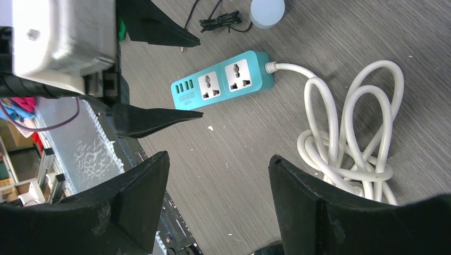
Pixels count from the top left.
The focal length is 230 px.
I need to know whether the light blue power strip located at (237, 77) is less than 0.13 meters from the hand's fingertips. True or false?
False
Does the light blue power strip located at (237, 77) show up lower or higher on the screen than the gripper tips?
Higher
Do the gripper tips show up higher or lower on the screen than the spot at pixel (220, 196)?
Higher
